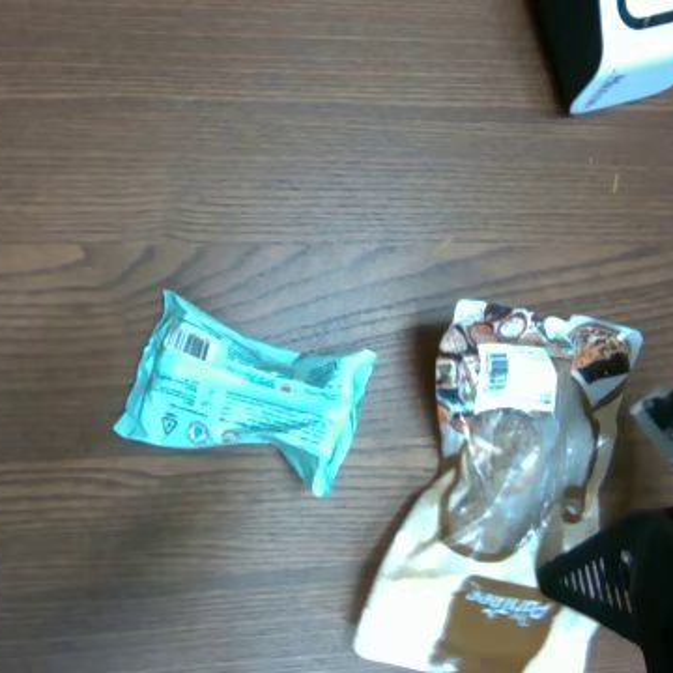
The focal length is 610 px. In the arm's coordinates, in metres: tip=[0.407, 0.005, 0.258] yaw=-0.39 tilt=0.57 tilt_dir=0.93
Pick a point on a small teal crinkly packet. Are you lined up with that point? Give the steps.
Small teal crinkly packet: at (229, 391)
Going straight down, the gripper lands at: (231, 442)
Error right in the picture ≈ -0.002 m
Error up in the picture ≈ 0.027 m
Picture right, in the arm's axes = (cos(yaw), sin(yaw)) = (cos(-0.39), sin(-0.39)) = (0.925, -0.380)
Picture up, in the arm's axes = (-sin(yaw), cos(yaw)) = (0.380, 0.925)
Move = error right × picture right + error up × picture up = -0.002 × (0.925, -0.380) + 0.027 × (0.380, 0.925) = (0.008, 0.026) m
Goal = tip + move = (0.407, 0.005) + (0.008, 0.026) = (0.415, 0.031) m
Distance to move = √(0.008² + 0.026²) = 0.027 m
Lined up (within 0.02 m)? 0.027 ≥ 0.02, so no
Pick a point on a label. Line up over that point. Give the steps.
Label: at (518, 376)
Going straight down, the gripper lands at: (231, 442)
Error right in the picture ≈ 0.166 m
Error up in the picture ≈ 0.038 m
Picture right, in the arm's axes = (cos(yaw), sin(yaw)) = (cos(-0.39), sin(-0.39)) = (0.925, -0.380)
Picture up, in the arm's axes = (-sin(yaw), cos(yaw)) = (0.380, 0.925)
Move = error right × picture right + error up × picture up = 0.166 × (0.925, -0.380) + 0.038 × (0.380, 0.925) = (0.168, -0.028) m
Goal = tip + move = (0.407, 0.005) + (0.168, -0.028) = (0.575, -0.023) m
Distance to move = √(0.168² + (-0.028)²) = 0.170 m
Lined up before the move (within 0.02 m)? 0.170 ≥ 0.02, so no
